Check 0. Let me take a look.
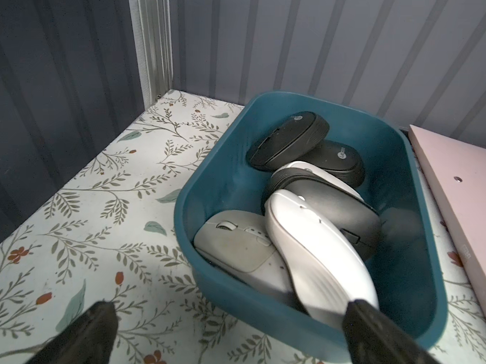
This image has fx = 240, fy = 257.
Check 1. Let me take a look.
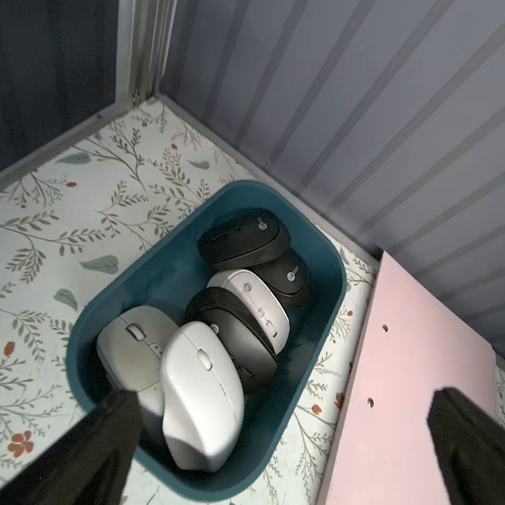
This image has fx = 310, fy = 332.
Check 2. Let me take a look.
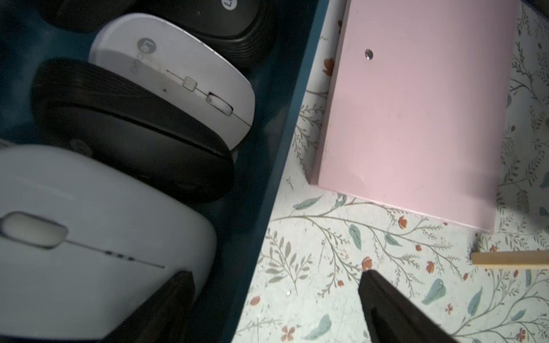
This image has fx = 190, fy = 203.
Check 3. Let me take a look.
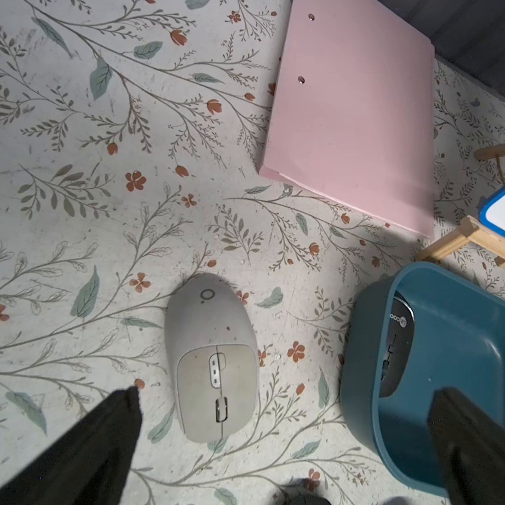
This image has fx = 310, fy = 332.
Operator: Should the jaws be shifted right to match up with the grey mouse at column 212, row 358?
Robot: nope
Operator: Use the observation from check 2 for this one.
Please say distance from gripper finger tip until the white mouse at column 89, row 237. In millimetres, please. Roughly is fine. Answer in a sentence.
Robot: Measured from the fingertips, the white mouse at column 89, row 237 is 77 millimeters away.
